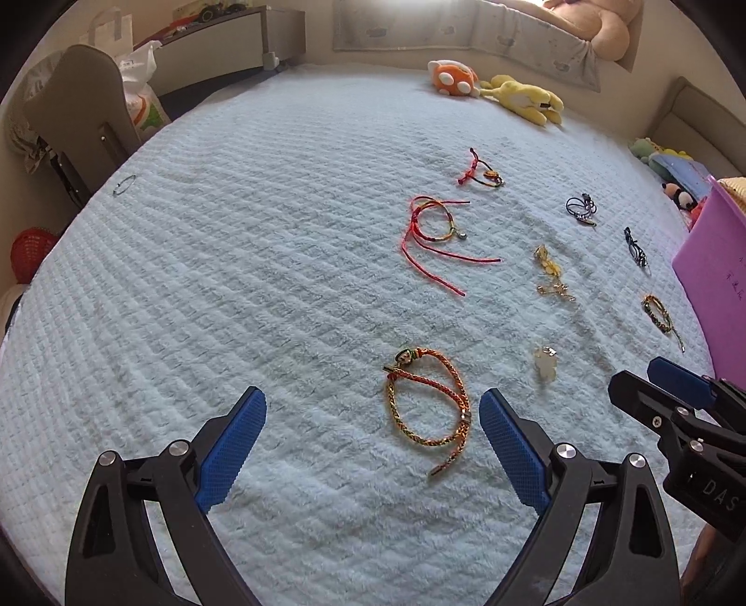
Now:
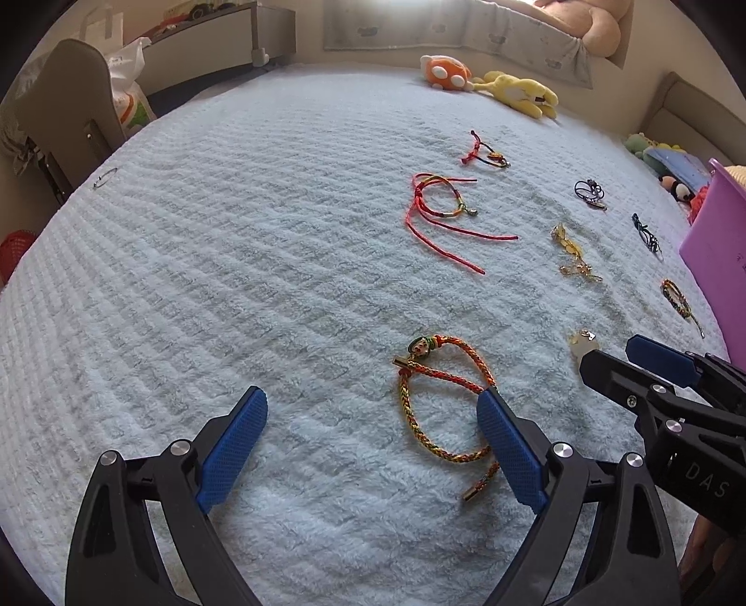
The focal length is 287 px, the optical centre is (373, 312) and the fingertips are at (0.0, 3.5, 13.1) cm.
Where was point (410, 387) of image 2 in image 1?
[396, 387]
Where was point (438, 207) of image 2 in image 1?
[431, 231]
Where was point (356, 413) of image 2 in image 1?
[354, 406]
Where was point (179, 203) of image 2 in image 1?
[202, 220]
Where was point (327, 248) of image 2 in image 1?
[334, 272]
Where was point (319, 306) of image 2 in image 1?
[327, 322]
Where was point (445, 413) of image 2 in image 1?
[421, 408]
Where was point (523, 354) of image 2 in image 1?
[490, 364]
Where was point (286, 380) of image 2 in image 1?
[301, 379]
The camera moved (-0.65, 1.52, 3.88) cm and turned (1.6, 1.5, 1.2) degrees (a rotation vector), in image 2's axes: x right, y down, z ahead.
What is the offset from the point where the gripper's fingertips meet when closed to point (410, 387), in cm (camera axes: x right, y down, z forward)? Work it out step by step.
Same point in image 1: (396, 387)
Lens distortion: small
Without the rotation = (396, 387) rotated by (-1.6, -1.5, -1.2) degrees = (390, 395)
Shift in x = 390 - 410 = -20 px
Pixels from centre = 390 - 373 = 17 px
Depth = (focal length · move right - pixels from centre · move ahead) / shift = (287 · (-0.65) - 17 · 3.88) / (-20) = (-186.55 - 65.96) / (-20) = -252.51 / (-20) = 12.6 cm
Right of the camera = (x - centre x) · depth / focal length = (410 - 373) · 12.6 / 287 = 1.6 cm
Down from the camera = (y - centre y) · depth / focal length = (387 - 312) · 12.6 / 287 = 3.3 cm
Offset = (right, down, depth) - fingertips = (1.6, 3.3, 12.6) - (0.0, 3.5, 13.1) = (1.6, -0.2, -0.5) cm
Between the fingers? yes
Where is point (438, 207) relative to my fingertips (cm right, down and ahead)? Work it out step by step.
Same point in image 1: (431, 231)
Lens distortion: too large to triangulate
Depth by eye ≈ 20.6 cm
Right of the camera ≈ 4.9 cm
Down from the camera ≈ -8.1 cm
Offset = (right, down, depth) - fingertips = (4.9, -8.1, 20.6) - (0.0, 3.5, 13.1) = (4.9, -11.6, 7.5) cm
Between the fingers? no
